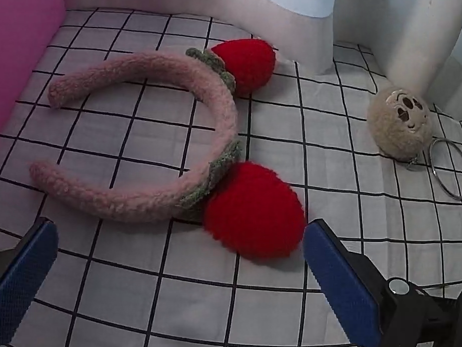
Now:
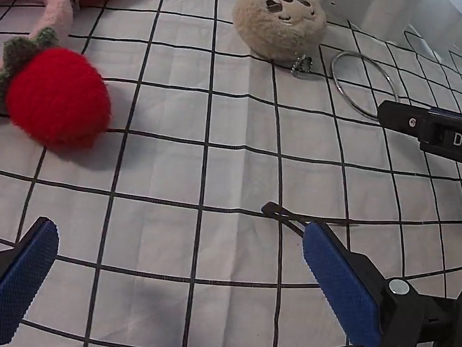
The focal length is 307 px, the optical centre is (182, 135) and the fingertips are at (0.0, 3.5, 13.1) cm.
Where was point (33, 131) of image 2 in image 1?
[242, 247]
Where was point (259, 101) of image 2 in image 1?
[391, 198]
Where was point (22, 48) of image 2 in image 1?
[224, 167]
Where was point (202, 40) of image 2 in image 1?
[342, 139]
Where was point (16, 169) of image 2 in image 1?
[213, 277]
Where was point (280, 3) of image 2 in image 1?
[406, 111]
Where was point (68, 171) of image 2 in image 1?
[264, 274]
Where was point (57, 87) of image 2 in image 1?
[270, 210]
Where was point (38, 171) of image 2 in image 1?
[236, 277]
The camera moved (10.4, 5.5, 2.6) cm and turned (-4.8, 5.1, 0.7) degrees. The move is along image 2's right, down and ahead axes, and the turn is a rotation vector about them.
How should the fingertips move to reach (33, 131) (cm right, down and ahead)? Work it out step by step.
Same point in image 1: (242, 247)
Lens distortion: too large to triangulate
Depth by eye: about 15.5 cm
Right of the camera: about -8.2 cm
Down from the camera: about -0.2 cm
From the fingertips = (right, down, depth) - fingertips = (-8.2, -0.2, 15.5) - (0.0, 3.5, 13.1) = (-8.2, -3.7, 2.4) cm
Is that point where the fingertips would close? no
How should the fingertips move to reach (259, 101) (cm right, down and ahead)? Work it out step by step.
Same point in image 1: (391, 198)
Lens distortion: too large to triangulate
Depth by eye: about 20.4 cm
Right of the camera: about 5.3 cm
Down from the camera: about -2.3 cm
From the fingertips = (right, down, depth) - fingertips = (5.3, -2.3, 20.4) - (0.0, 3.5, 13.1) = (5.3, -5.8, 7.3) cm
Is that point where the fingertips would close? no
